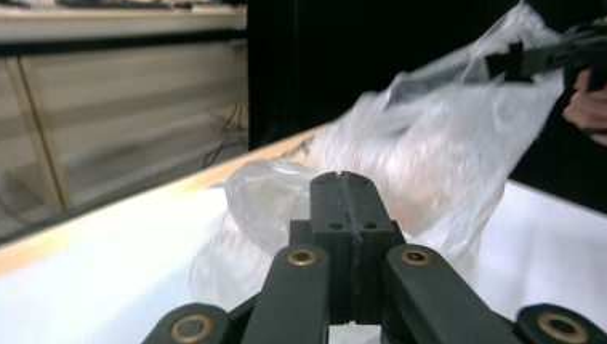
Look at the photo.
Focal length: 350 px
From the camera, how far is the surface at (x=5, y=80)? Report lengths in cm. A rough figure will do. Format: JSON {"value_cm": 115}
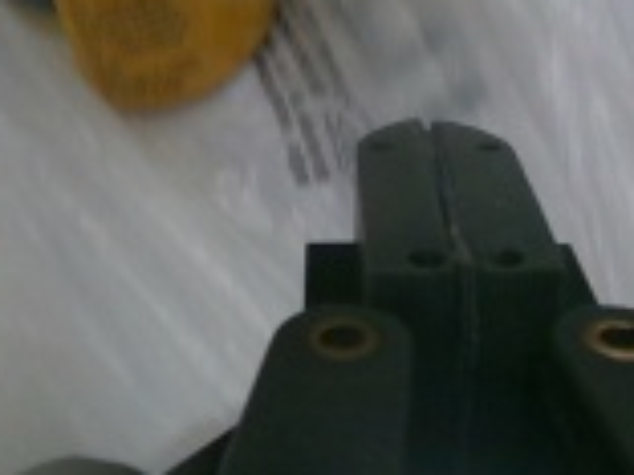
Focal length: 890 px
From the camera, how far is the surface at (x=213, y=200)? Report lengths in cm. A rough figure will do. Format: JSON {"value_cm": 18}
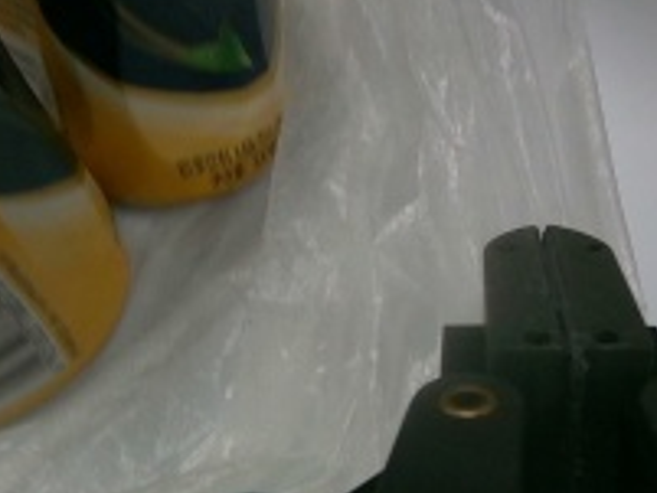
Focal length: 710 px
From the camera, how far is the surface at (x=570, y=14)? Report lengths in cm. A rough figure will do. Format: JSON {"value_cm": 21}
